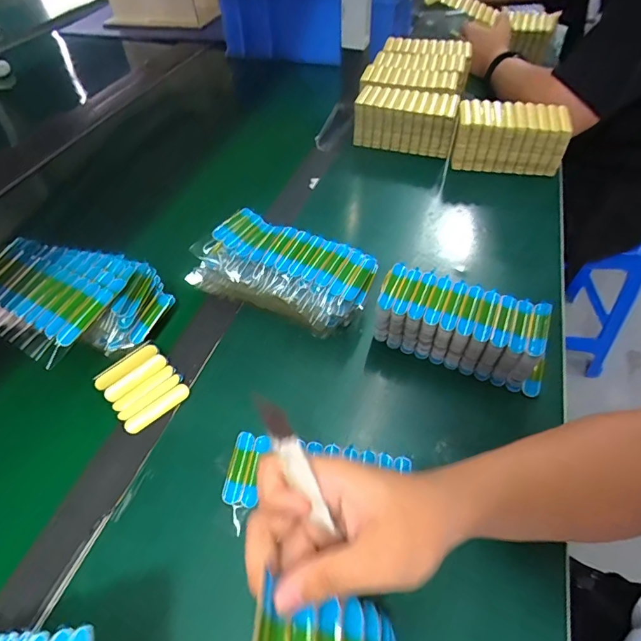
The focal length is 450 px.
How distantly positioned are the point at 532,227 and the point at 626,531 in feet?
1.45

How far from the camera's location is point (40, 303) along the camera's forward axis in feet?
1.45

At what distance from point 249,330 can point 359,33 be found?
23.30 inches

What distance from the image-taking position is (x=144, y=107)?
1.30 meters

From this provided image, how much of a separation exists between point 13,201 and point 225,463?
1.44 metres

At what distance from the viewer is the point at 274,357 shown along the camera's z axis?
0.47 meters

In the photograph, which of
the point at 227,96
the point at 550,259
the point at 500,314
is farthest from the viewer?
the point at 227,96

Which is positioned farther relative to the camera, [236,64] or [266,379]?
[236,64]

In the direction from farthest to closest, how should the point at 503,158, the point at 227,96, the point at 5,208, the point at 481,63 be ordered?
the point at 5,208 → the point at 227,96 → the point at 481,63 → the point at 503,158

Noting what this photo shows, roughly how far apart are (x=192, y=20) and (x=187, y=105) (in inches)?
8.12

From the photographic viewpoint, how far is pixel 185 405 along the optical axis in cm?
42.6

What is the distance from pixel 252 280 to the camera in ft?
1.48

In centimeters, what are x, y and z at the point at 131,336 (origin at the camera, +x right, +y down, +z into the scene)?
(-18.8, 1.6, 44.9)

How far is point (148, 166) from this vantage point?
1460 millimetres

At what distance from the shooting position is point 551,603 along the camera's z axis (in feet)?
1.03

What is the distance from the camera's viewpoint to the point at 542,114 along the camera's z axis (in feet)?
2.24

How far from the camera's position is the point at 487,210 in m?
0.64

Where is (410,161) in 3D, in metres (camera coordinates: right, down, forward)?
(0.148, -0.261, 0.738)

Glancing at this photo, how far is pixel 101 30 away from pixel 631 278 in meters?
1.54

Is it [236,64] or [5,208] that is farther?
[5,208]

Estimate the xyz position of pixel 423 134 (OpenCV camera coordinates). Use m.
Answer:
(0.162, -0.292, 0.705)

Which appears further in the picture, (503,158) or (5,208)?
(5,208)

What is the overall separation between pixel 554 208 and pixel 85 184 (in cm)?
139.8
